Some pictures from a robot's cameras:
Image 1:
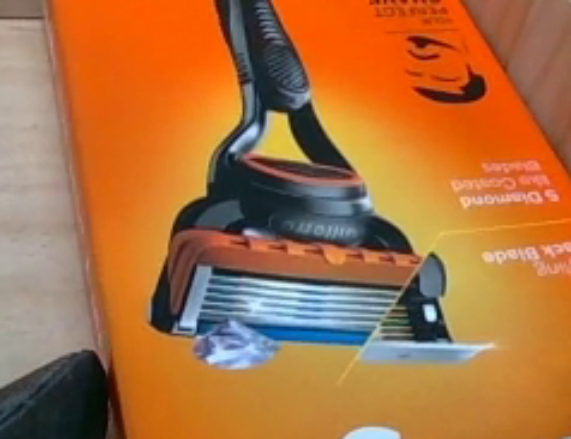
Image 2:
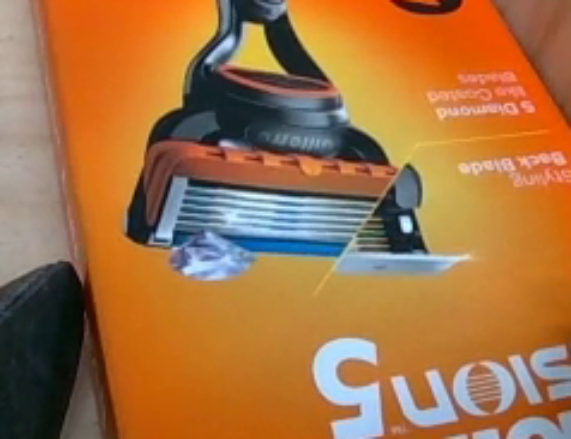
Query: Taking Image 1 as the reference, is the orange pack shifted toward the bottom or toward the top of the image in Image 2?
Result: Toward the top
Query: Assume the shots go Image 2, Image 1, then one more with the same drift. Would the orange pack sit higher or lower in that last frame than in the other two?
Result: Lower
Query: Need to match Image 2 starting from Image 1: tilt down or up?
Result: Down
